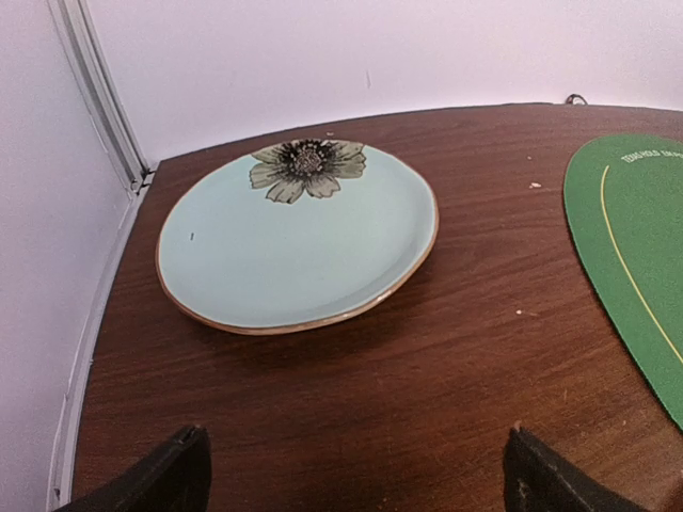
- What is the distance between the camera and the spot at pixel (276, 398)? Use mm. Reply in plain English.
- 174 mm or so.
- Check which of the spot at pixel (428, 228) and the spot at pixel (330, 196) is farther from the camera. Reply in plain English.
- I think the spot at pixel (330, 196).
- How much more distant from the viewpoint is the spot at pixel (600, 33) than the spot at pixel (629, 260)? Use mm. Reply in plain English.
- Roughly 148 mm.
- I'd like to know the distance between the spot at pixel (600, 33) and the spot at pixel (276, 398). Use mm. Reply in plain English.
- Approximately 599 mm.
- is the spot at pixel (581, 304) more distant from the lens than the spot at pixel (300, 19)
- no
